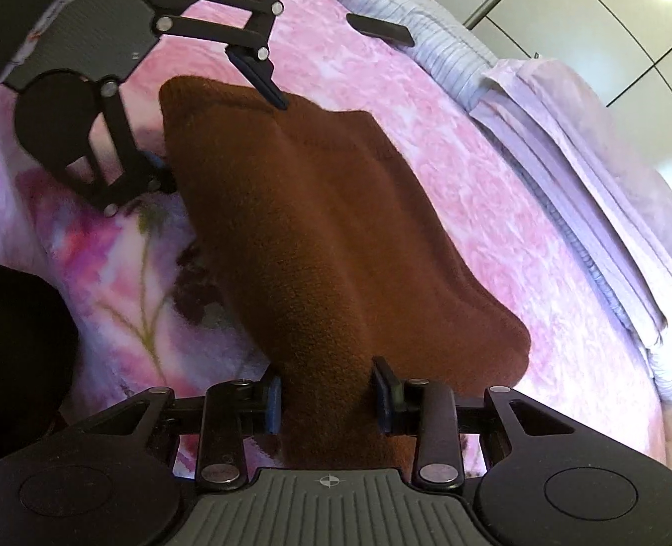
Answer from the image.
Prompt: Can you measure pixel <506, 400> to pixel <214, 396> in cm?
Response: 7.4

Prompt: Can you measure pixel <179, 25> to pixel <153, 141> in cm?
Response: 8.0

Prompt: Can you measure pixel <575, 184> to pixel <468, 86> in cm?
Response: 31.9

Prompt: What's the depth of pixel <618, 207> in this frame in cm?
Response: 62.3

